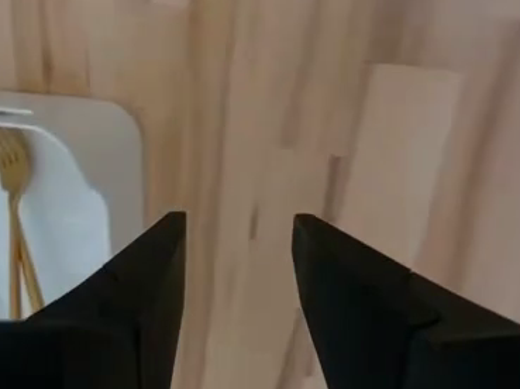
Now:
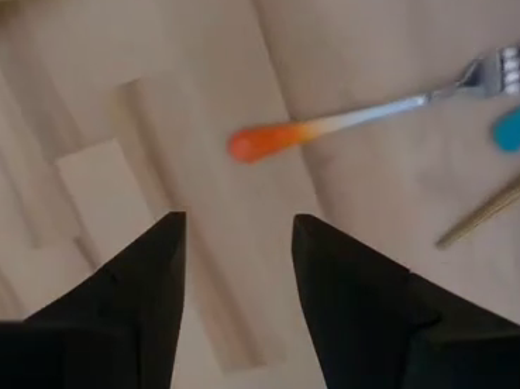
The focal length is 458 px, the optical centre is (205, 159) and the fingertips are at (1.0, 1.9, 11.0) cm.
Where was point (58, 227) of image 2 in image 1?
[323, 136]
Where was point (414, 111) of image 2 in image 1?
out of view
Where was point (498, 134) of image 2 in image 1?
out of view
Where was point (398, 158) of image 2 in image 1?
out of view
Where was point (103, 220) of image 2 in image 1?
[378, 152]
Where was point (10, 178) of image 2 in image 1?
[308, 57]
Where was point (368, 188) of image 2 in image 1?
out of view
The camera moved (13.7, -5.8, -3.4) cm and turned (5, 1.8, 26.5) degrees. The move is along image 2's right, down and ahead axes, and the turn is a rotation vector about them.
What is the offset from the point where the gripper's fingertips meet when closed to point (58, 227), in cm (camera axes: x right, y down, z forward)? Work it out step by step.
In image 1: (323, 136)
Lens distortion: small
With the camera's turn undone = (323, 136) rotated by (-5, -1.8, -26.5) degrees = (294, 128)
Shift in x = 294 - 58 = 236 px
Pixels from centre = 294 - 205 = 89 px
Depth = (focal length × move right - pixels from centre × move ahead) / shift = (458 × 13.7 - 89 × (-3.4)) / 236 = (6274.6 - (-302.6)) / 236 = 6577.2 / 236 = 27.9 cm
Right of the camera = (x - centre x) × depth / focal length = (58 - 205) × 27.9 / 458 = -9.0 cm
Down from the camera = (y - centre y) × depth / focal length = (227 - 159) × 27.9 / 458 = 4.1 cm
From the fingertips = (right, down, depth) - fingertips = (-9.0, 4.1, 27.9) - (1.0, 1.9, 11.0) = (-10.0, 2.2, 16.9) cm
Is that point where the fingertips would close? no
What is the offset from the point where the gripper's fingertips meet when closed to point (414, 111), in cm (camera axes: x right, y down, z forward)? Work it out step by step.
In image 1: out of view, so can't triangulate
Estimated depth ≈ 23.0 cm
Right of the camera = (x - centre x) × depth / focal length = (414 - 205) × 23.0 / 458 = 10.5 cm
Down from the camera = (y - centre y) × depth / focal length = (111 - 159) × 23.0 / 458 = -2.4 cm
From the fingertips = (right, down, depth) - fingertips = (10.5, -2.4, 23.0) - (1.0, 1.9, 11.0) = (9.5, -4.3, 12.0) cm
Is that point where the fingertips would close? no
